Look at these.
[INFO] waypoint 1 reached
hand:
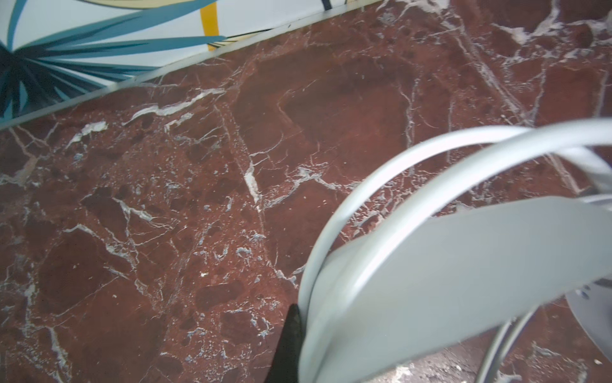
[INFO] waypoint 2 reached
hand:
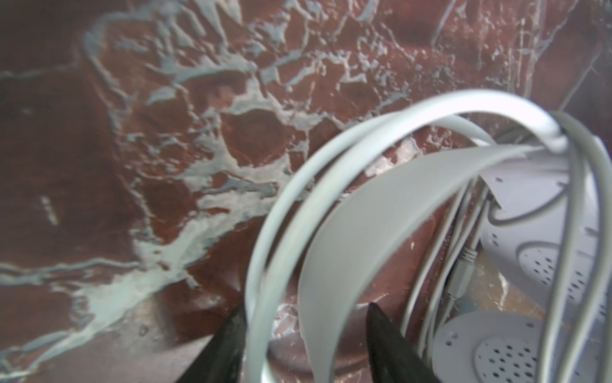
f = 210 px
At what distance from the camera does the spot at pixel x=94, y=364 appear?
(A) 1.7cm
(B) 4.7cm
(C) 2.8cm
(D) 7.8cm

(D)

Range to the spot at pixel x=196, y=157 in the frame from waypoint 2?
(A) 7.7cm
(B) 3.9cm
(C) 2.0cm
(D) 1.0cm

(A)

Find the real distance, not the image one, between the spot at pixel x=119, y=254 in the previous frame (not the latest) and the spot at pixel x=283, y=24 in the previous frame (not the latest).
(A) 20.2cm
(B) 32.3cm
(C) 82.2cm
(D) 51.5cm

(B)

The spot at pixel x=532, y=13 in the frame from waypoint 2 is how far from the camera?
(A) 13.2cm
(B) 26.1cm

(A)

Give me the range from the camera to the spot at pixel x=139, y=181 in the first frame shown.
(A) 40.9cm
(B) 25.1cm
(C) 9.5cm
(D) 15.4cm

(B)

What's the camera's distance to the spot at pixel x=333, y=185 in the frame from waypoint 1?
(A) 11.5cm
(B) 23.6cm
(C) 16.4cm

(B)

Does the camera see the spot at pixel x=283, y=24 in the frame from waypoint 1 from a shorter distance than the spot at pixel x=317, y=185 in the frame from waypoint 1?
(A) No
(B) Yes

(A)

